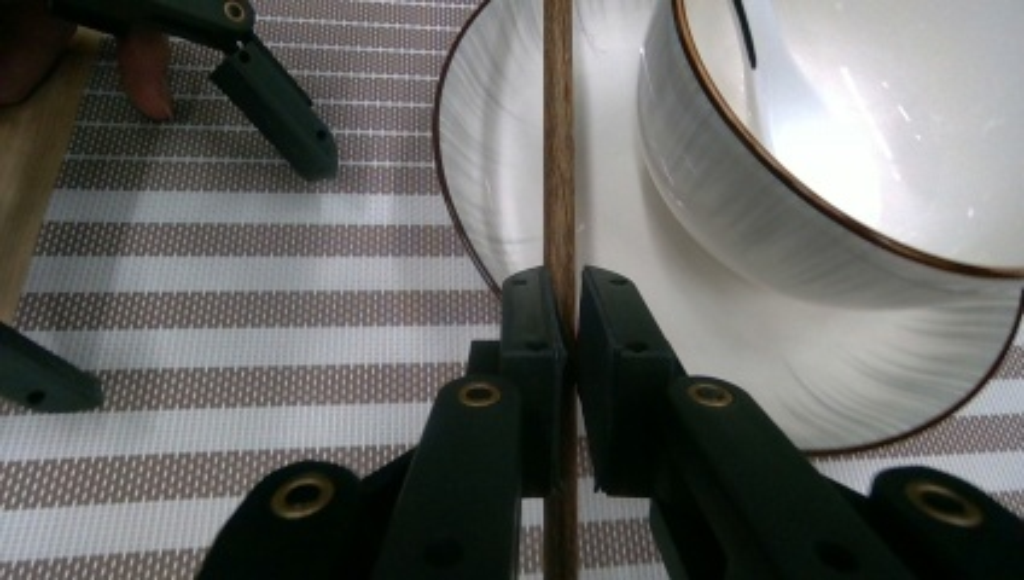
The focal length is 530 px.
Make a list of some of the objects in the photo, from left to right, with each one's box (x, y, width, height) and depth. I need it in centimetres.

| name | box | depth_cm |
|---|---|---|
| white plate | [435, 0, 587, 450] | 15.3 |
| white bowl | [640, 0, 384, 307] | 15.7 |
| white spoon | [734, 0, 157, 222] | 15.9 |

